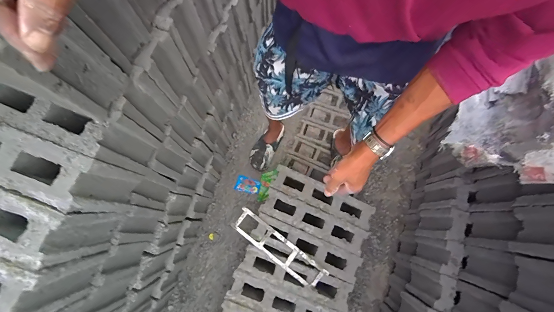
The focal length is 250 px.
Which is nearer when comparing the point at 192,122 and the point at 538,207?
the point at 538,207

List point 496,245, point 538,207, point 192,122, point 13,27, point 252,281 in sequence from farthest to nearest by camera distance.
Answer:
point 252,281, point 192,122, point 496,245, point 538,207, point 13,27

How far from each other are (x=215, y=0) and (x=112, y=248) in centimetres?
69.9

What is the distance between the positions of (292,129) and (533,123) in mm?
895

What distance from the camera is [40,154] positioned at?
17.25 inches

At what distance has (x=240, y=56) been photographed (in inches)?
40.30

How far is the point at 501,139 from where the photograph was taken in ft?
1.89

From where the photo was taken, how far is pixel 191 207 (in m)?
1.02

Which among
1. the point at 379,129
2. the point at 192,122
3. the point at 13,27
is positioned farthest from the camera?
the point at 192,122

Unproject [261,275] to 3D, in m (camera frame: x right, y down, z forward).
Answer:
(-0.057, 0.429, 0.900)

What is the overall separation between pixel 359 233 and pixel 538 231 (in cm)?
52.4

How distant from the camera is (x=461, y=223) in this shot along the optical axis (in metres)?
0.74

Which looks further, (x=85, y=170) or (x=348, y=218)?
(x=348, y=218)

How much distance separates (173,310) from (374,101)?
1215 mm

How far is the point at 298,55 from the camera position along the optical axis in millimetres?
557

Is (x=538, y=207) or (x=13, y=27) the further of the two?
(x=538, y=207)

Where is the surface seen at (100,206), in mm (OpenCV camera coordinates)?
(-360, 103, 508)

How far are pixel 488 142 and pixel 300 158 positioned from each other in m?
0.73

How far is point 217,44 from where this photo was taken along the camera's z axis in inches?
30.04

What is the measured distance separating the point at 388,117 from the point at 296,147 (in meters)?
0.81

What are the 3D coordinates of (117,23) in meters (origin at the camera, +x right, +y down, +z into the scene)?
(-0.271, -0.225, 0.425)

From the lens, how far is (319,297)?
88.9 centimetres

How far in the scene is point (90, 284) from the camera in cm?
57.4
